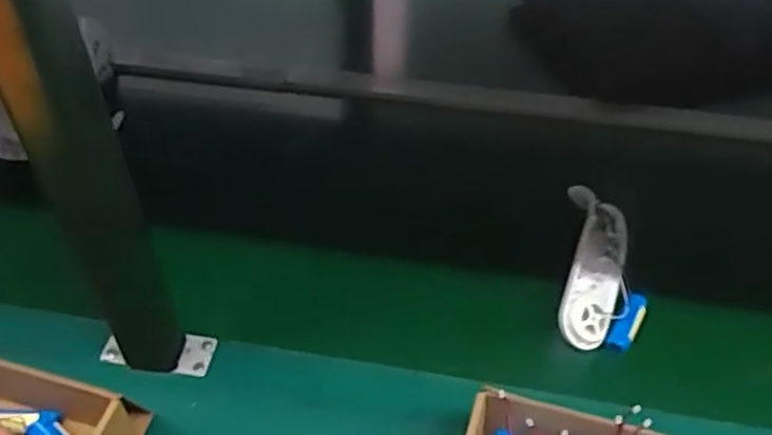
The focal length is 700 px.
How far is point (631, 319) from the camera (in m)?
0.626
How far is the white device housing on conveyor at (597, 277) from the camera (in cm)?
66.8
